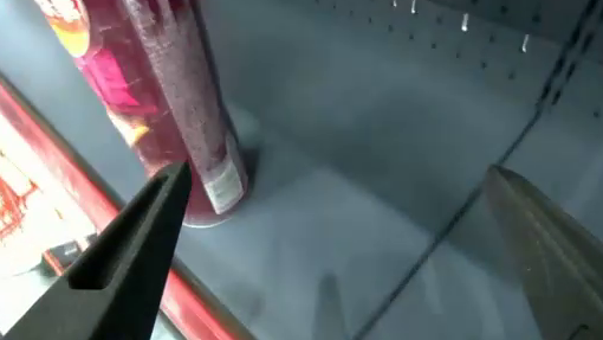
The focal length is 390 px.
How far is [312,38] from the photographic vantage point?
437 millimetres

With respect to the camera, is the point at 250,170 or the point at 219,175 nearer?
the point at 219,175

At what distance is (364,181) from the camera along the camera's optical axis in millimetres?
304

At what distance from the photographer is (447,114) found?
346 mm

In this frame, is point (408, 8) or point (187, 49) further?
point (408, 8)

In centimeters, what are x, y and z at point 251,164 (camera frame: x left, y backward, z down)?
(4.2, -32.6, -0.5)

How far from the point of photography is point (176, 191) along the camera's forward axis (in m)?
0.112

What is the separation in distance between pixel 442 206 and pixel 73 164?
1.004 feet

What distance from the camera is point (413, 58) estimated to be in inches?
15.02

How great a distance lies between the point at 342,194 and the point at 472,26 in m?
0.179

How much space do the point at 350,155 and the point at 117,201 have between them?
0.628 feet

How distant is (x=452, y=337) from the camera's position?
22.2 centimetres

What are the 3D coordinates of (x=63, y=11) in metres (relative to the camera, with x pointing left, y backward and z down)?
(0.095, -0.159, -0.063)

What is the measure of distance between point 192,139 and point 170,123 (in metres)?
0.017

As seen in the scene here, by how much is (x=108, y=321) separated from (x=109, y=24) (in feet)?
0.434

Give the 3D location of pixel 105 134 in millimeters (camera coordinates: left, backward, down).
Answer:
(183, -369, -33)

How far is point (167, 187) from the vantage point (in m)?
0.107

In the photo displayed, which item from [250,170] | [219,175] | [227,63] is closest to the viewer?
[219,175]

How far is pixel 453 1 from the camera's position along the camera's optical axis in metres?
0.323

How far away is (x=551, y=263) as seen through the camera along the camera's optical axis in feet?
0.287

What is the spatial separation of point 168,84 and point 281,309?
0.487 ft

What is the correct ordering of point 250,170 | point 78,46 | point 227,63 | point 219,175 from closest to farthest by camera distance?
1. point 78,46
2. point 219,175
3. point 250,170
4. point 227,63

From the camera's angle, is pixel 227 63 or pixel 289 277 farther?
pixel 227 63
